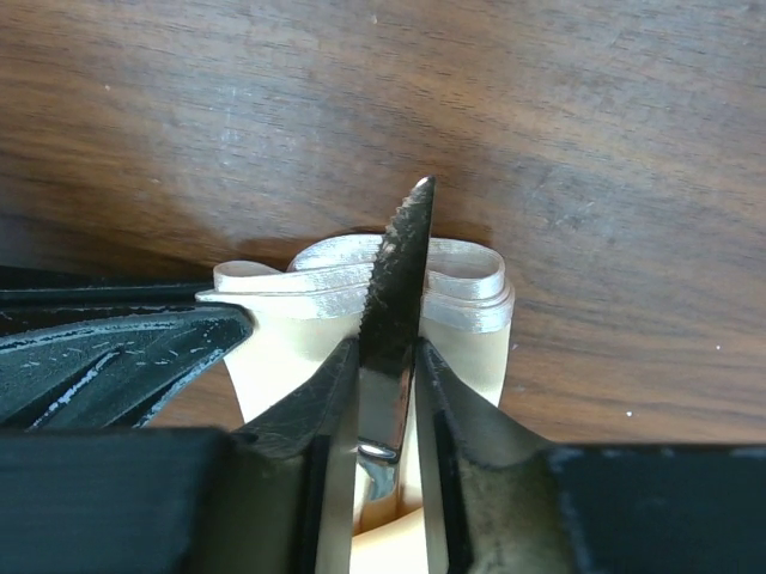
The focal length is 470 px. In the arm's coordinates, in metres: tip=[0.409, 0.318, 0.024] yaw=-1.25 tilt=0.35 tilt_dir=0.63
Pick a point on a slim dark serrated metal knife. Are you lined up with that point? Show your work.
Slim dark serrated metal knife: at (395, 275)
Going straight down, the gripper lands at: (388, 351)
Gap right in the picture: about 0.003 m
Gap up in the picture: about 0.029 m
Picture right, in the arm's axes = (cos(yaw), sin(yaw)) = (cos(-1.25), sin(-1.25)) = (0.315, -0.949)
Picture up, in the arm's axes = (-sin(yaw), cos(yaw)) = (0.949, 0.315)
Move = gap right * picture right + gap up * picture up = 0.003 * (0.315, -0.949) + 0.029 * (0.949, 0.315) = (0.028, 0.006) m
New position = tip + move = (0.409, 0.318) + (0.028, 0.006) = (0.437, 0.324) m
Length of the move = sqrt(0.028^2 + 0.006^2) = 0.029 m
Lined up (within 0.02 m)? 0.029 >= 0.02, so no
